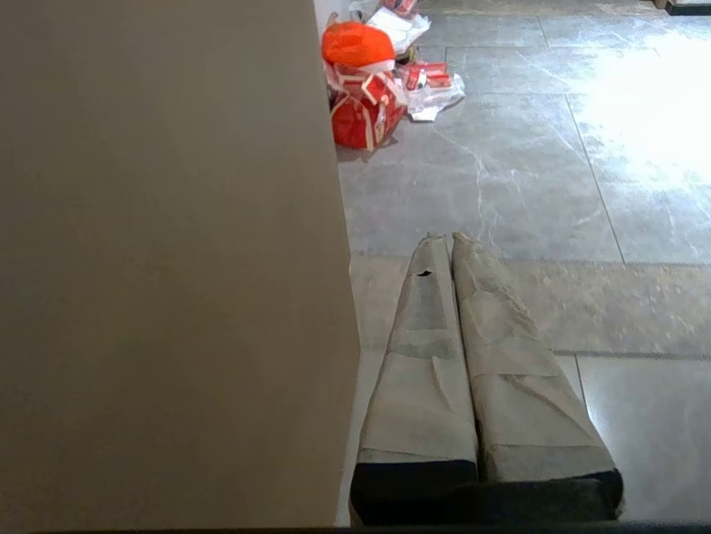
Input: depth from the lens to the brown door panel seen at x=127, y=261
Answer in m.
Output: Roughly 0.249 m
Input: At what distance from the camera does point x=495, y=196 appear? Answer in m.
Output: Roughly 1.239 m
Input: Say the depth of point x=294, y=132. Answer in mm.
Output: Roughly 532 mm
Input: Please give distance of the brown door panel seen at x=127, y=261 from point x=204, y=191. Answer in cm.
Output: Roughly 9.0 cm
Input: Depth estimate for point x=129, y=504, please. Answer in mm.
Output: Roughly 251 mm
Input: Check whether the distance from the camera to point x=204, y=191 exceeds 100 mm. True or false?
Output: True
